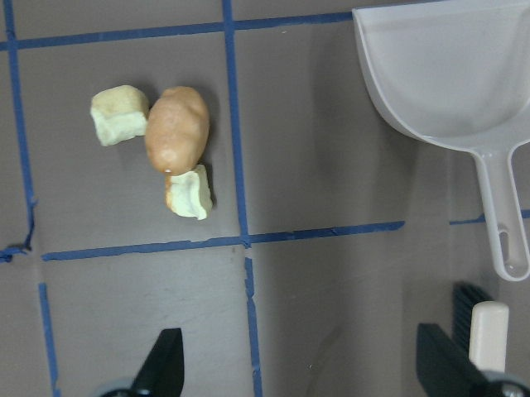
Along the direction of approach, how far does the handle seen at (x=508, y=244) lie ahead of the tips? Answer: About 8.2 in along the axis.
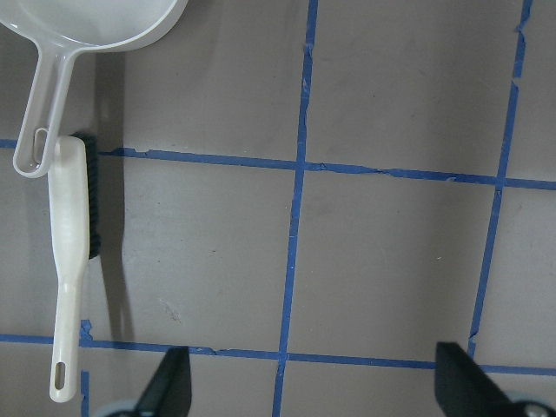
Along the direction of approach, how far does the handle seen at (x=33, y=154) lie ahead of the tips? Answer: About 9.0 in along the axis.
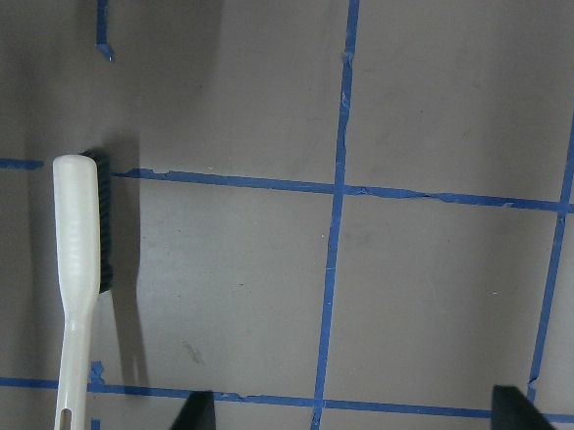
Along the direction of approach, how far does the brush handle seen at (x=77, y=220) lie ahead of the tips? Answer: About 10.3 in along the axis.
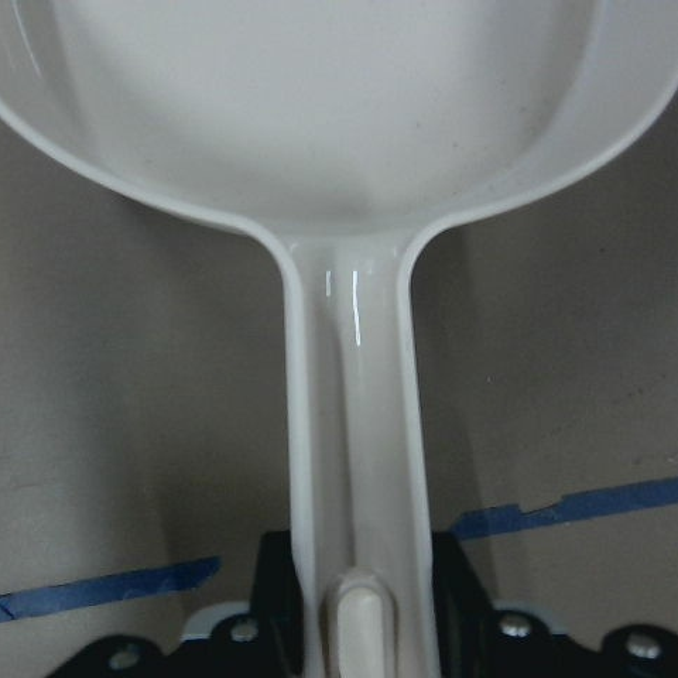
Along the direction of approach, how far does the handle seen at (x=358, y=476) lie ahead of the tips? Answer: About 0.3 in along the axis.
